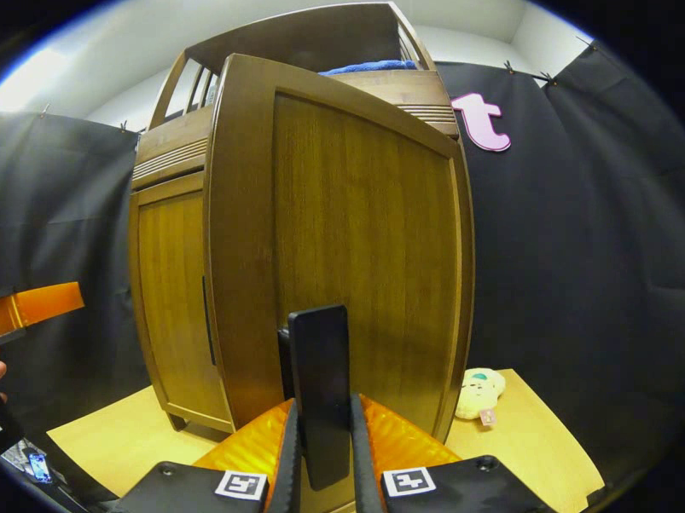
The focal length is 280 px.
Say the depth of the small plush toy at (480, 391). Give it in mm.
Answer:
I'd estimate 363 millimetres.
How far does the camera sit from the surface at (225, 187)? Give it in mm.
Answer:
About 104 millimetres from the camera.
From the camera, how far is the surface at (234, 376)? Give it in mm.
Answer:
The surface at (234, 376) sits about 102 millimetres away.
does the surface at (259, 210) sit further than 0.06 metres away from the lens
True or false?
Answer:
true
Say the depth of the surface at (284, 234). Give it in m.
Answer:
Looks like 0.125 metres.
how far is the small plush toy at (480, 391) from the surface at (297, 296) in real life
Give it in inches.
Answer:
Close to 16.4 inches.
